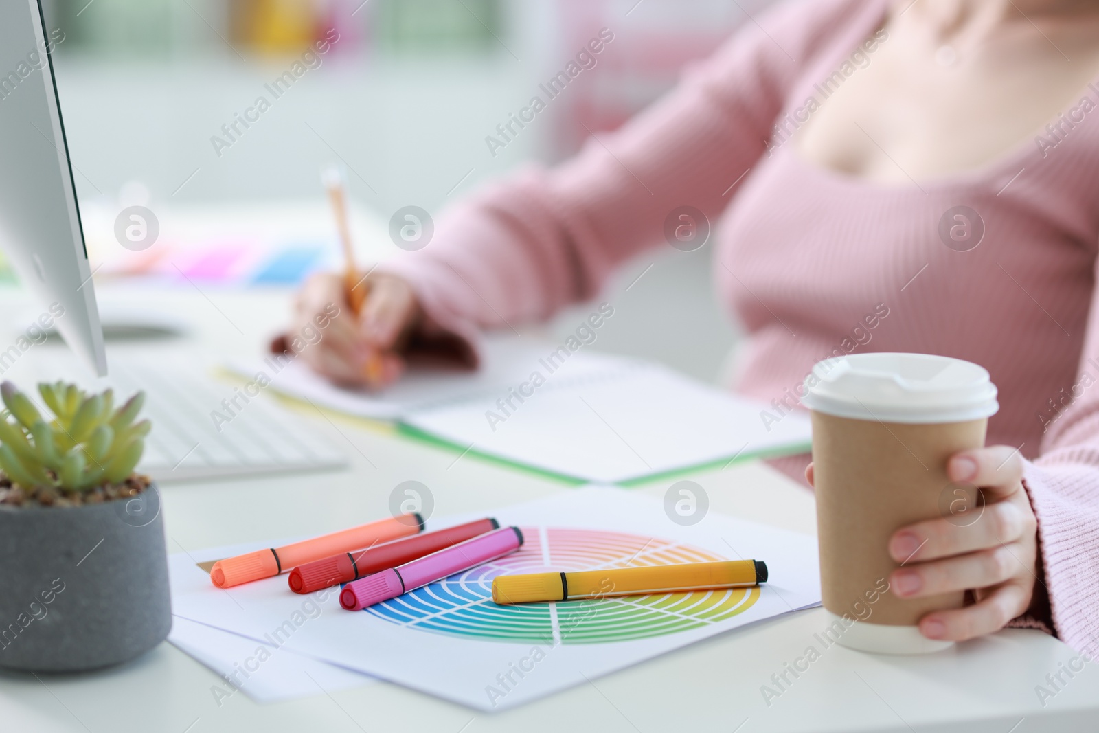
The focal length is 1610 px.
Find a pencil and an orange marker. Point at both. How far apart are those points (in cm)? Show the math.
Pencil: pixel (349, 267), depth: about 126.0 cm
Orange marker: pixel (311, 551), depth: about 82.0 cm
Difference across the image: about 17.5 cm
Depth difference = 126.0 - 82.0 = 44.0 cm
Distance = sqrt(difference across the image^2 + depth difference^2) = sqrt(17.5^2 + 44.0^2) = 47.4 cm
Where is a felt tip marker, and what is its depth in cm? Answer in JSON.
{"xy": [626, 580], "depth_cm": 78.4}
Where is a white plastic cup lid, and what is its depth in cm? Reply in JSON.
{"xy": [900, 389], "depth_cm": 70.2}
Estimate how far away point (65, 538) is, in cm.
69.3
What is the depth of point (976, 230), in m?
1.141
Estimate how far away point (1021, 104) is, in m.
1.178
